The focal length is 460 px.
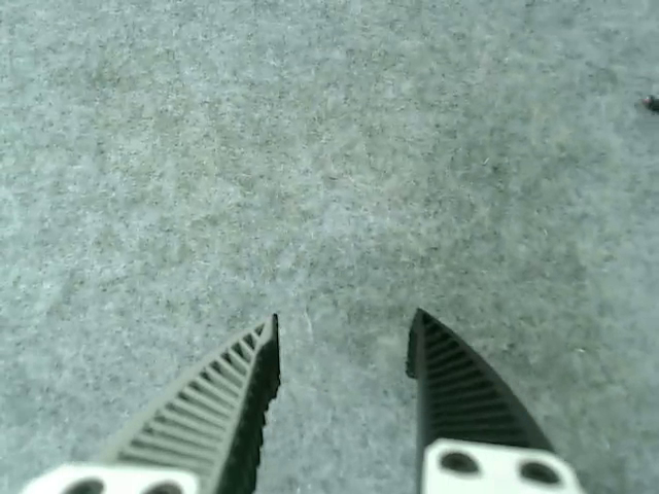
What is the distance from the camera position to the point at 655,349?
0.580ft

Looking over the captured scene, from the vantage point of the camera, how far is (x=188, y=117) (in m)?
0.206

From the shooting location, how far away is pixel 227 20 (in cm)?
21.8

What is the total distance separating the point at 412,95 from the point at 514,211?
2.66 inches

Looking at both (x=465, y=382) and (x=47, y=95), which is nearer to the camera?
(x=465, y=382)

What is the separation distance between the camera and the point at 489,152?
0.654ft

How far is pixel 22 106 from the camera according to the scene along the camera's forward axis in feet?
0.686

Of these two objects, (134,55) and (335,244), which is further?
(134,55)

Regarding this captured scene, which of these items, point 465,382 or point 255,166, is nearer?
point 465,382

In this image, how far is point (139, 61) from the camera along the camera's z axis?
0.701 ft

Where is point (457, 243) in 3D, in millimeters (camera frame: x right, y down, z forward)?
(53, -2, 190)

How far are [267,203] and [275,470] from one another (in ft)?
0.339

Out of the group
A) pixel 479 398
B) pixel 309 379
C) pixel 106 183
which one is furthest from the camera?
pixel 106 183

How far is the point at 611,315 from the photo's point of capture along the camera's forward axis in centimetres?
18.1

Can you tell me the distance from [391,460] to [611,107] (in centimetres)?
17.4

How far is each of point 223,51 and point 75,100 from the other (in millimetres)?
70

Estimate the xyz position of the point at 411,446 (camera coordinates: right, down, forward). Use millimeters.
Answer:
(30, 73, 171)

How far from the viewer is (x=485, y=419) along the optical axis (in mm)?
89

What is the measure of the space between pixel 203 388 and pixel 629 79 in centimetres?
22.1

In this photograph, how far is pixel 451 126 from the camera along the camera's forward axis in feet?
0.666

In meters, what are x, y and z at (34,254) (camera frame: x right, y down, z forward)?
(-0.120, 0.003, 0.191)

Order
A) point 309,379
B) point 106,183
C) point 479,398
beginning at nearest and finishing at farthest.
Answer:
point 479,398
point 309,379
point 106,183
